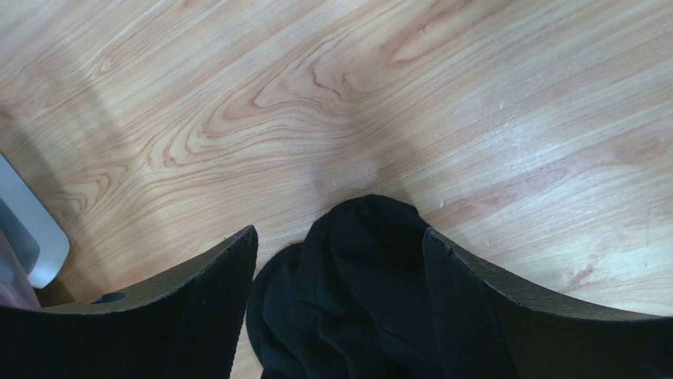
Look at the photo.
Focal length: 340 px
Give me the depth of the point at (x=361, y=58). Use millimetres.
184
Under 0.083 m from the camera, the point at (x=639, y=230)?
no
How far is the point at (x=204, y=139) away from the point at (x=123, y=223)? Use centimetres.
9.7
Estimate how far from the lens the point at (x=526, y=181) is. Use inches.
7.1
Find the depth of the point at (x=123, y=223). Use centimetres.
24.8
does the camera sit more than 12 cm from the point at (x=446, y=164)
yes
